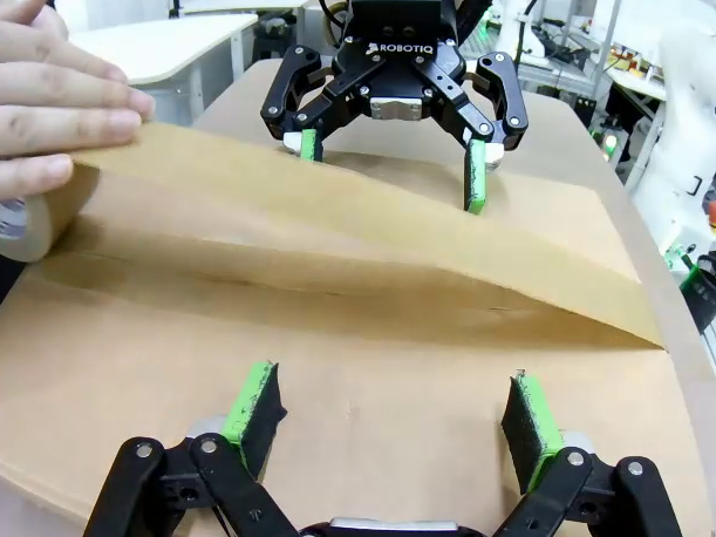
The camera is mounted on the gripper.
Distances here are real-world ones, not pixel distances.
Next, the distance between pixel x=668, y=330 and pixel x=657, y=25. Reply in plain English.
Straight line: 66.4 inches.
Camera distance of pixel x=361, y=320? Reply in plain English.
Roughly 7.1 inches from the viewpoint.
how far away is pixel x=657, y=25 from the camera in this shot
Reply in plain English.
Looks like 48.2 inches.
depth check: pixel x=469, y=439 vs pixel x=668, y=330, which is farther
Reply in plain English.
Pixel x=668, y=330 lies farther out.
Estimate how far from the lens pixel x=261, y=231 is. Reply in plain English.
Approximately 8.6 inches.
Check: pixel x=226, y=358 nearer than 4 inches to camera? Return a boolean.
false
